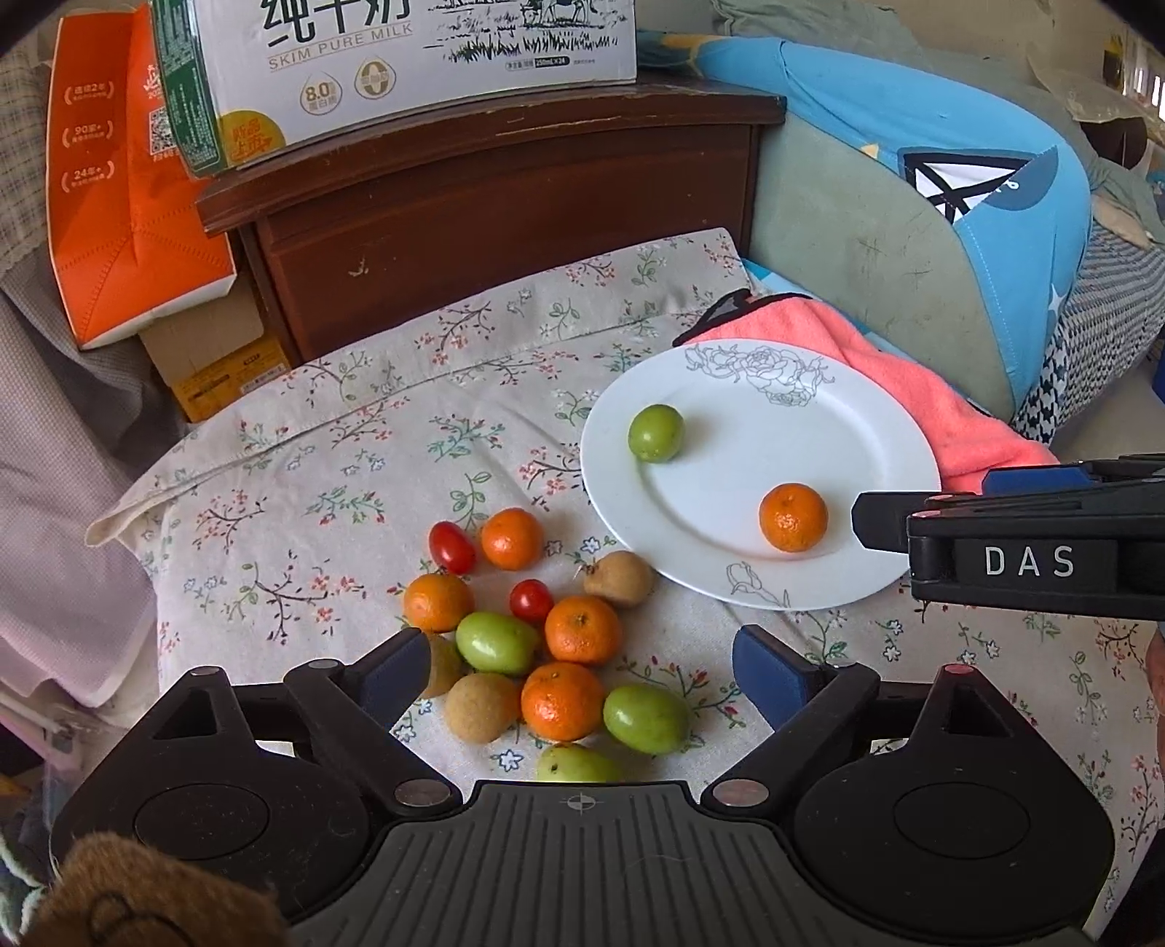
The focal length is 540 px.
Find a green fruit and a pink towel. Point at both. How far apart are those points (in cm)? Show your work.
Green fruit: at (656, 432), depth: about 27.9 cm
Pink towel: at (911, 394), depth: about 30.3 cm
Offset in the image plane: about 17.9 cm
Depth offset = 30.3 - 27.9 = 2.4 cm
Straight-line distance = sqrt(offset in the image plane^2 + depth offset^2) = sqrt(17.9^2 + 2.4^2) = 18.1 cm
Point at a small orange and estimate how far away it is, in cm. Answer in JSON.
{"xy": [792, 518], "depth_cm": 23.2}
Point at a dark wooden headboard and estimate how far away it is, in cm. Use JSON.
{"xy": [510, 197], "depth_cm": 35.8}
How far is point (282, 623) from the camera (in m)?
0.243
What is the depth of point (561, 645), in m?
0.212
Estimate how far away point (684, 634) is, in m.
0.232
